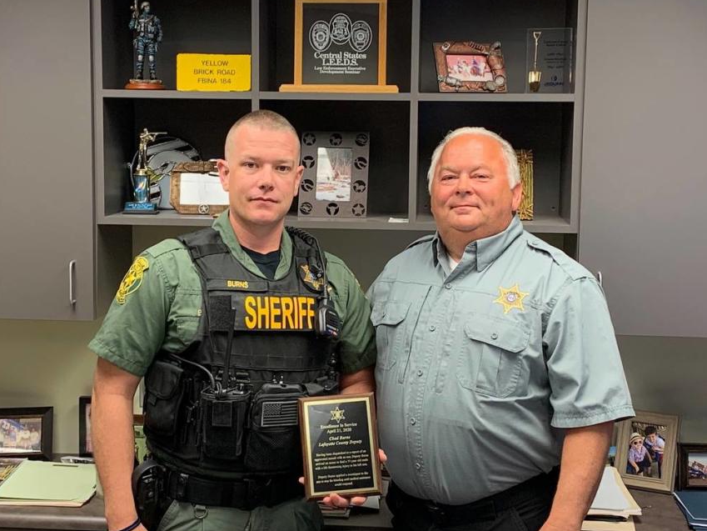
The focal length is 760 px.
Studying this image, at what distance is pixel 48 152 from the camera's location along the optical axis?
2.14 meters

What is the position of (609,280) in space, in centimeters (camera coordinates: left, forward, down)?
(-70, 207, 4)

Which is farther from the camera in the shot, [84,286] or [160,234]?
[160,234]

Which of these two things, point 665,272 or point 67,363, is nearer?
point 665,272

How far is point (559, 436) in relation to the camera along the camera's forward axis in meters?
1.75

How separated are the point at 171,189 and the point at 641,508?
1664 mm

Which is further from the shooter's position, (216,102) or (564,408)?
(216,102)

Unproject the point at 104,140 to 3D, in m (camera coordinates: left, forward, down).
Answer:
(0.71, 2.17, -0.36)

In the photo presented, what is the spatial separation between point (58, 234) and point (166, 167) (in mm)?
418

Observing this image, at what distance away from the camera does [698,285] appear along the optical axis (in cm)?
206

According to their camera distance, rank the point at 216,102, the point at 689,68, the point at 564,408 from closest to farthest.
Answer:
the point at 564,408
the point at 689,68
the point at 216,102

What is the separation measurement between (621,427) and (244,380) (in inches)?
51.2

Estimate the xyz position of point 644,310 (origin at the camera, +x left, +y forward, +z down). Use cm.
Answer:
(-80, 207, 12)

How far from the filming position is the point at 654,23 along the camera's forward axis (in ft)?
6.59

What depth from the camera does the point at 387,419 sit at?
1.82 metres

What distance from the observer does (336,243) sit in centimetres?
259

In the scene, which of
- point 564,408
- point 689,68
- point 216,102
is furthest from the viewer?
point 216,102

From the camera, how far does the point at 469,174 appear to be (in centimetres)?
181

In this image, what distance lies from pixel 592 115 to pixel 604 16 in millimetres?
263

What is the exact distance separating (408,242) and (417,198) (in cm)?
15

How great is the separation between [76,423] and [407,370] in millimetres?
1444

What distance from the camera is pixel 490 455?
5.61ft

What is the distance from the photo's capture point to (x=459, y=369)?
1727 millimetres
